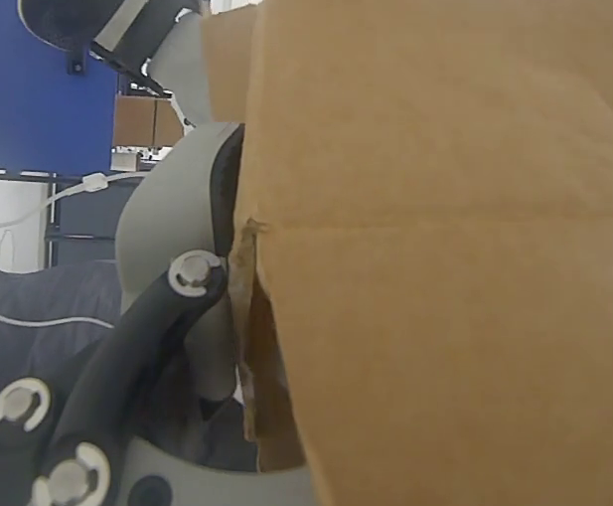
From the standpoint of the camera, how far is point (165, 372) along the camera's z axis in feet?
0.277

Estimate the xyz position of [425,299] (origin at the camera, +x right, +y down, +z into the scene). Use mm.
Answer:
(18, 7, 77)

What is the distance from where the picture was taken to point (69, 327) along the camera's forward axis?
741mm

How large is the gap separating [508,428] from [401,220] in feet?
0.109

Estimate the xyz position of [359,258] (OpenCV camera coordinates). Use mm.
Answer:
(8, 1, 80)

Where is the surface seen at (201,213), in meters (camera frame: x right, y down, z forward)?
(-0.023, -0.009, 0.103)

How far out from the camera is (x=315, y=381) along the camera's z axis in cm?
7.2

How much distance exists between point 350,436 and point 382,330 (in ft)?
0.050

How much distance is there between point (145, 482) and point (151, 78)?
0.188 m

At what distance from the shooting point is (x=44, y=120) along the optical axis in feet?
1.813

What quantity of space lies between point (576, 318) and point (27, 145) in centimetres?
63.5

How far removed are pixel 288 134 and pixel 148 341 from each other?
45 millimetres

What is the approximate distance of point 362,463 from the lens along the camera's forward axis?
67mm

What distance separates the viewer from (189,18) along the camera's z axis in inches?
7.93

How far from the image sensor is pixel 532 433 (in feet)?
0.228

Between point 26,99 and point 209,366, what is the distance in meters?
0.582

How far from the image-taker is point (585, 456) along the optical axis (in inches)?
2.70

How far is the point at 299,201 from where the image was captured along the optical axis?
8.5 cm
